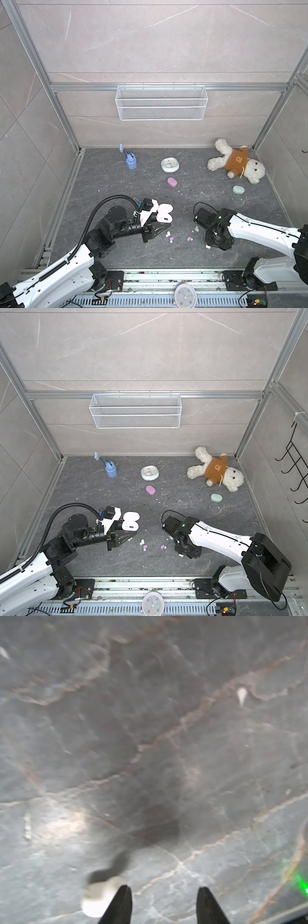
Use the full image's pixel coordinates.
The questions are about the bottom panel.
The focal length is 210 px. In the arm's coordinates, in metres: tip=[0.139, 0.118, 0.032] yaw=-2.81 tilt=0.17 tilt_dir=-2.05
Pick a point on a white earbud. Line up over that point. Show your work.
White earbud: at (97, 895)
Going straight down, the gripper lands at: (157, 854)
Offset right in the picture: about -0.036 m
Offset up in the picture: about -0.022 m
Picture right, in the arm's axes = (cos(yaw), sin(yaw)) = (cos(-2.81), sin(-2.81)) = (-0.946, -0.326)
Picture up, in the arm's axes = (-sin(yaw), cos(yaw)) = (0.326, -0.946)
Move = offset right * picture right + offset up * picture up = -0.036 * (-0.946, -0.326) + (-0.022) * (0.326, -0.946) = (0.027, 0.033) m
New position = tip + move = (0.139, 0.118) + (0.027, 0.033) = (0.166, 0.151) m
Distance to move = sqrt(0.027^2 + 0.033^2) = 0.043 m
Lined up already (within 0.02 m)? 0.043 >= 0.02, so no
